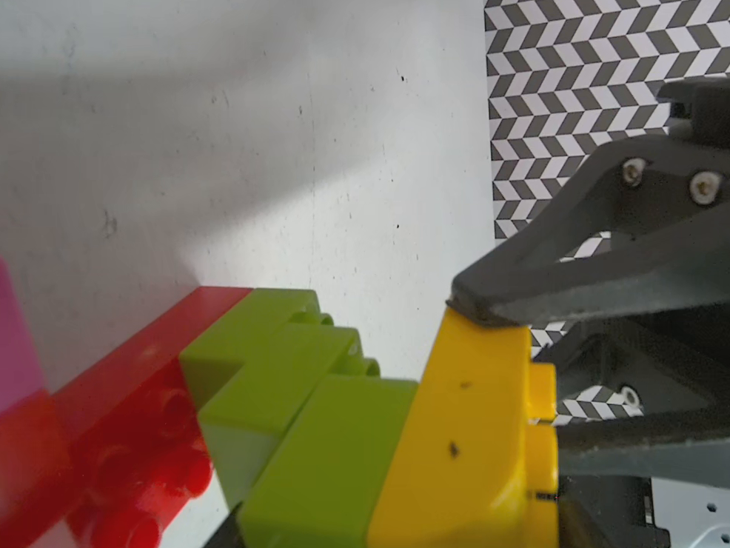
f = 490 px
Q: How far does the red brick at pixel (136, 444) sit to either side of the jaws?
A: left by 2 inches
